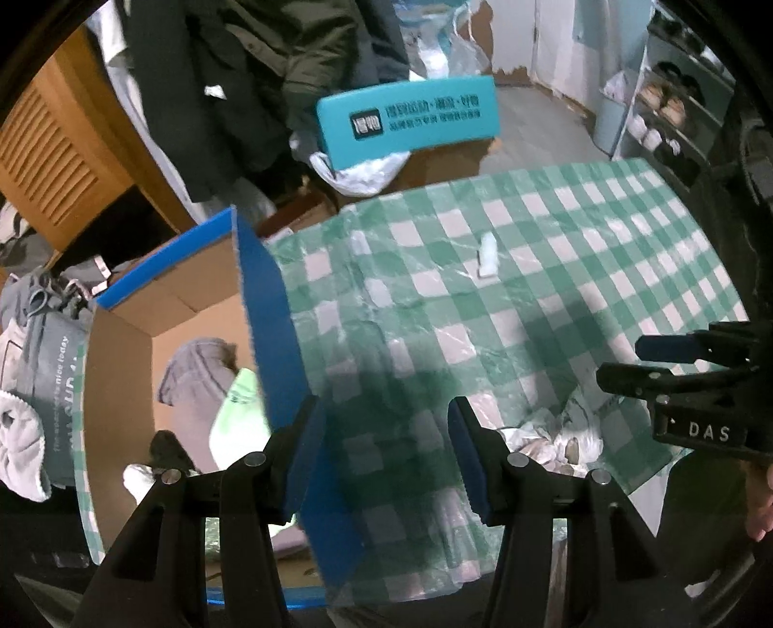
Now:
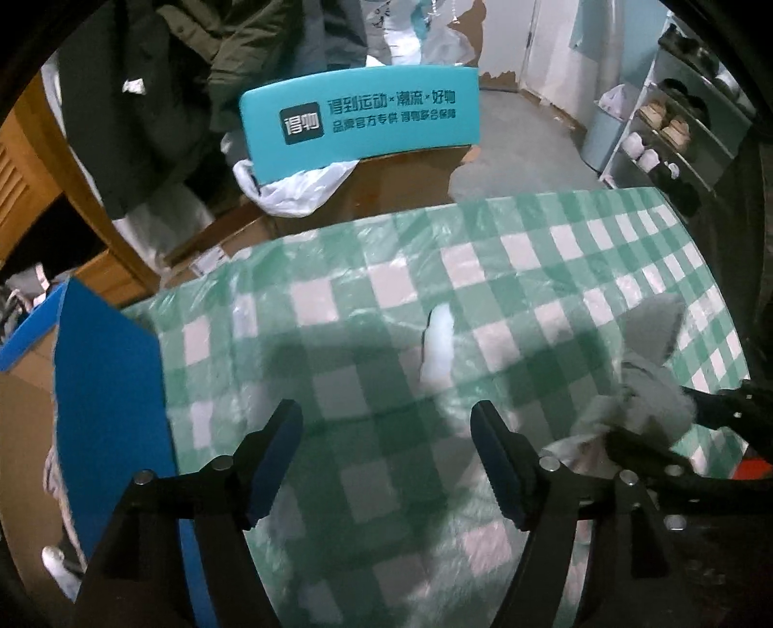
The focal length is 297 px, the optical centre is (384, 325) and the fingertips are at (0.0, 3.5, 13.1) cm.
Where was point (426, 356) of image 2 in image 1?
[482, 263]
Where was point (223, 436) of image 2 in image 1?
[348, 317]
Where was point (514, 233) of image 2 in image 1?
[529, 193]
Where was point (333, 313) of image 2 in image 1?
[419, 240]
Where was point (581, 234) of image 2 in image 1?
[578, 193]
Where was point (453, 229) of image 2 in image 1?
[489, 191]
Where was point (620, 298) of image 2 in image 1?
[612, 236]
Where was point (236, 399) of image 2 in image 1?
[358, 292]
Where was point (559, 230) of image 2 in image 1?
[561, 191]
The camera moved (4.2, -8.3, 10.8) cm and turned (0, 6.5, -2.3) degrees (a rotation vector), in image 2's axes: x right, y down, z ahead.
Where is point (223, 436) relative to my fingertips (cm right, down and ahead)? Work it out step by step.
Match in image 1: (348, 317)
Lens distortion: too large to triangulate
Estimated depth ≈ 16.3 cm
Right of the camera ≈ -10.5 cm
Down from the camera ≈ 7.3 cm
From the fingertips = (right, down, depth) − fingertips = (-10.5, 7.3, 16.3) − (0.0, 3.5, 13.1) = (-10.5, 3.8, 3.2) cm
Is that point where the fingertips would close? no
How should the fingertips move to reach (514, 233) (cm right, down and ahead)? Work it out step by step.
Match in image 1: (529, 193)
Lens distortion: too large to triangulate
Estimated depth ≈ 23.9 cm
Right of the camera ≈ 11.6 cm
Down from the camera ≈ -8.3 cm
From the fingertips = (right, down, depth) − fingertips = (11.6, -8.3, 23.9) − (0.0, 3.5, 13.1) = (11.6, -11.8, 10.8) cm
Is that point where the fingertips would close? no
